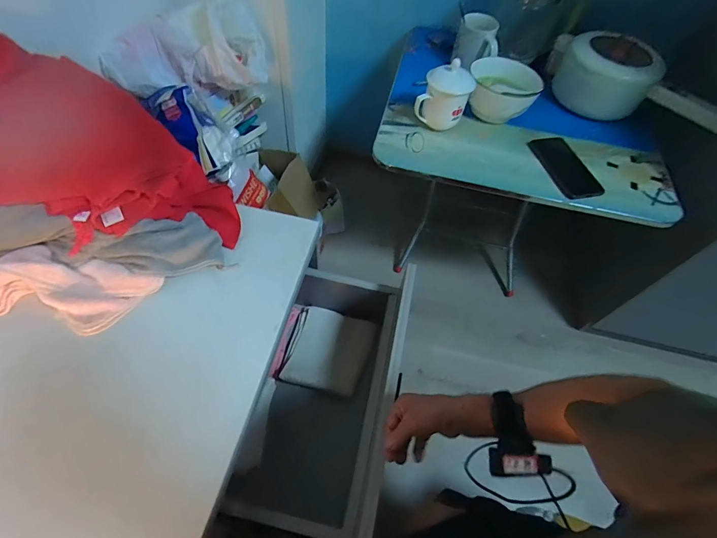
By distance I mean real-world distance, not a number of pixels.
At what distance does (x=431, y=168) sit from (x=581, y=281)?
678mm

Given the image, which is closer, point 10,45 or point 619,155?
point 10,45

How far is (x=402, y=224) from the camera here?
124.7 cm

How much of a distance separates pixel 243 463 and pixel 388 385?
32.7cm

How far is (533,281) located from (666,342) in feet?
1.300

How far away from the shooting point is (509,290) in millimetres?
1203

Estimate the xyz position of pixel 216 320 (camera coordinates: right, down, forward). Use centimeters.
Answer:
(-22.2, 8.1, 57.2)

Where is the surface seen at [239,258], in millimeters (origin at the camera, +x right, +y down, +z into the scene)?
(-207, -18, 638)

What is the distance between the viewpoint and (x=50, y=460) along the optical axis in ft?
1.816

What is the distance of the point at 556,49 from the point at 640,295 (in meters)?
0.664

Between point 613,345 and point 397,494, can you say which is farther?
point 613,345

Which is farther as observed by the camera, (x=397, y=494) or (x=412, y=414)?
(x=397, y=494)

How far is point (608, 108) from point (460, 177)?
49.7 cm

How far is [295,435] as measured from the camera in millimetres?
745

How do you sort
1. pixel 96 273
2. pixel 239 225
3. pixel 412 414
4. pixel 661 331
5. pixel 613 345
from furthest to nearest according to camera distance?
pixel 613 345, pixel 661 331, pixel 239 225, pixel 96 273, pixel 412 414

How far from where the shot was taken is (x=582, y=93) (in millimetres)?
888

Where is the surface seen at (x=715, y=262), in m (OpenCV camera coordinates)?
(0.718, -0.013, 0.734)

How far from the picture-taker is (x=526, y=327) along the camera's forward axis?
119.2 cm

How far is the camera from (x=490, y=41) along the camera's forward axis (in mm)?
820

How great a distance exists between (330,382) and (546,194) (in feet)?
1.895

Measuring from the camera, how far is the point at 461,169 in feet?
2.383

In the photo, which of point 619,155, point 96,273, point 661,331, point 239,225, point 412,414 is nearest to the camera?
point 412,414

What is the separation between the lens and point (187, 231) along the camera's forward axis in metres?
0.613
